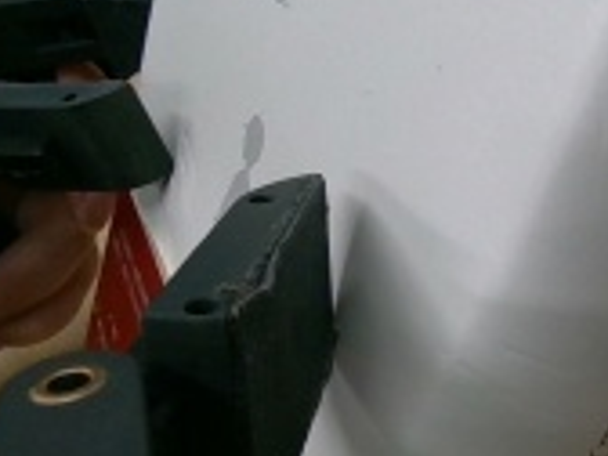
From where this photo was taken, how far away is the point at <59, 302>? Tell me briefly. Roughly 27.3 cm.
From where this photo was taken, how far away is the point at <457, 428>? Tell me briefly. Roughly 8.1 cm.
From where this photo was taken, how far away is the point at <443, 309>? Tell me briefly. Roughly 8.1 cm.
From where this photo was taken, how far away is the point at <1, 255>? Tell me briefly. Roughly 25.2 cm.
